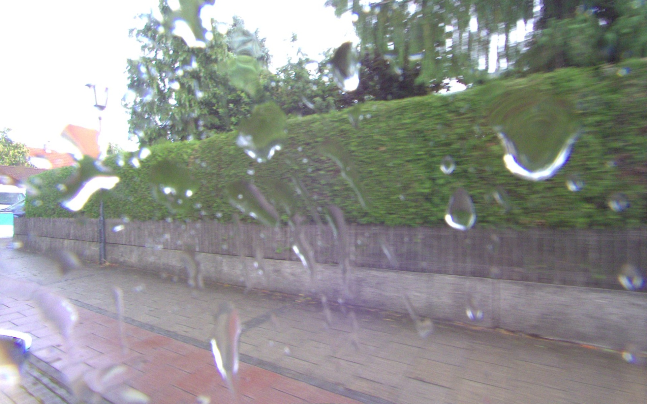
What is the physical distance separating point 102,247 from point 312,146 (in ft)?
20.6

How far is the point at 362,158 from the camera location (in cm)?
421

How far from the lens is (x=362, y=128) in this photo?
13.9 feet

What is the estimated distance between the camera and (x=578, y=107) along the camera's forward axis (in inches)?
121

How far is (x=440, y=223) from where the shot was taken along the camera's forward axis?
3.76m

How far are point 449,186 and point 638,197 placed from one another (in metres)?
1.56

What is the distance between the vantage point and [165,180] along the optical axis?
6.59m

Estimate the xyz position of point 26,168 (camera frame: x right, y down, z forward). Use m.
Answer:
(-21.71, -2.81, 24.14)

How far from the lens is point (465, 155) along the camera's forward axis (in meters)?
3.56

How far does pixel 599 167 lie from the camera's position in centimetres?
299

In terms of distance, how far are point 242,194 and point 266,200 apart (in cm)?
55

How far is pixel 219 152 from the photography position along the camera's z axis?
5.68 meters

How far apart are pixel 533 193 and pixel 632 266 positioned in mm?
1407

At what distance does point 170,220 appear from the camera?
661cm

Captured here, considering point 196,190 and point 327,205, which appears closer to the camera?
point 327,205

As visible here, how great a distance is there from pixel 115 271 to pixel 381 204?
241 inches

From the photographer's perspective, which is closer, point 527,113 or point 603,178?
point 603,178

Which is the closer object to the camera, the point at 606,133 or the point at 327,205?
the point at 606,133

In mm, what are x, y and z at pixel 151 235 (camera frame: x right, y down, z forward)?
(-3639, 562, 6981)

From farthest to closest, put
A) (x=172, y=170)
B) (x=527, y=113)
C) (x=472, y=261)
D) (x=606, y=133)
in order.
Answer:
(x=172, y=170) → (x=472, y=261) → (x=527, y=113) → (x=606, y=133)

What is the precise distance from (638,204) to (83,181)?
10855 millimetres

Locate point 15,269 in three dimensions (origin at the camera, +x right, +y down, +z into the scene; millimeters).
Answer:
(-7004, 1330, 7517)

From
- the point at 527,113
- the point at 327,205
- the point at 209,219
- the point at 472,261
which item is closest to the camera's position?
the point at 527,113
